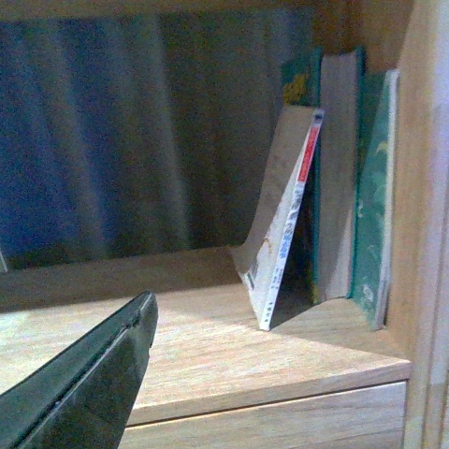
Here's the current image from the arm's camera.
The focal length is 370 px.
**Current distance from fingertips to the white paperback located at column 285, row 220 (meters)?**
0.265 m.

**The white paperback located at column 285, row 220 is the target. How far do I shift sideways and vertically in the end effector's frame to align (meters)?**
Right 0.006 m, down 0.105 m.

